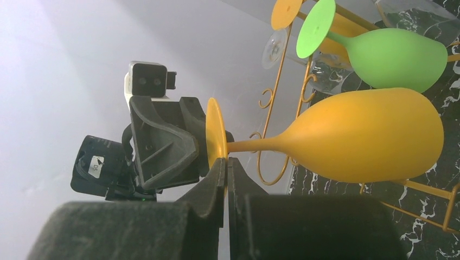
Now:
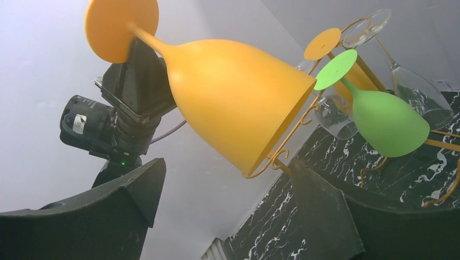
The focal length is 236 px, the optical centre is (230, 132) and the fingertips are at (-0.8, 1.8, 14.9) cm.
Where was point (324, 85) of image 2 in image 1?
[310, 49]
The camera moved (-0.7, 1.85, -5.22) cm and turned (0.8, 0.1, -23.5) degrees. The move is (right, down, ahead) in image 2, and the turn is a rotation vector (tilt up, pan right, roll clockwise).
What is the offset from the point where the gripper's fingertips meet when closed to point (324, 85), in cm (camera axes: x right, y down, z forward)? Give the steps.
In image 1: (310, 49)
Lens distortion: small
Corrected for the turn = (310, 49) rotated by (-0.8, -0.1, 23.5) degrees = (335, 91)
Shift in x = 335 − 324 = 11 px
Pixels from centre = 335 − 230 = 105 px
Depth = (focal length × move right − pixels from centre × move ahead) ÷ shift = (236 × (-0.7) − 105 × (-5.22)) ÷ 11 = (-165.2 − (-548.1)) ÷ 11 = 382.9 ÷ 11 = 34.8 cm
Right of the camera = (x − centre x) × depth ÷ focal length = (324 − 230) × 34.8 ÷ 236 = 13.9 cm
Down from the camera = (y − centre y) × depth ÷ focal length = (85 − 132) × 34.8 ÷ 236 = -6.9 cm
Offset = (right, down, depth) − fingertips = (13.9, -6.9, 34.8) − (-0.8, 1.8, 14.9) = (14.7, -8.7, 19.9) cm
Between the fingers? no
